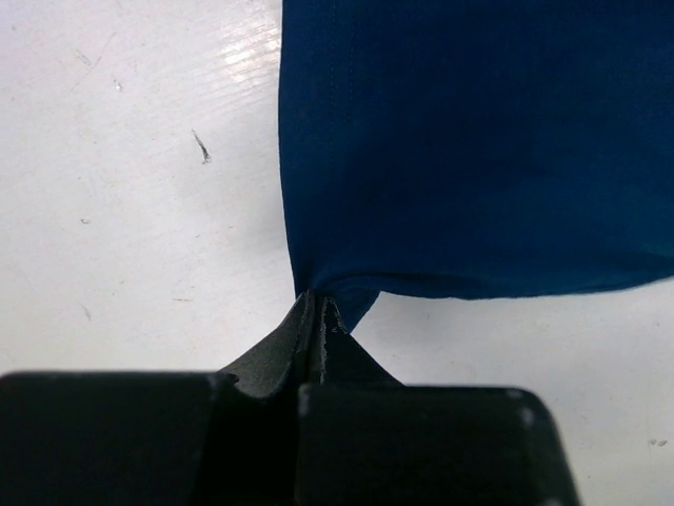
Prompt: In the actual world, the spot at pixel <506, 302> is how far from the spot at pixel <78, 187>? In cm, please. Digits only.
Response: 20.4

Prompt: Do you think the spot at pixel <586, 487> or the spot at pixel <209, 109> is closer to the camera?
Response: spot at pixel <209, 109>

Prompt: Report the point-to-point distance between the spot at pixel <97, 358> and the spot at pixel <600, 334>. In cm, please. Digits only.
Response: 26.4

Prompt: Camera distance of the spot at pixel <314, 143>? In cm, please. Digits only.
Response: 16.5

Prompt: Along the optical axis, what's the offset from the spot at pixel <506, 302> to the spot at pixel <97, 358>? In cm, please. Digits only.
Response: 3.1

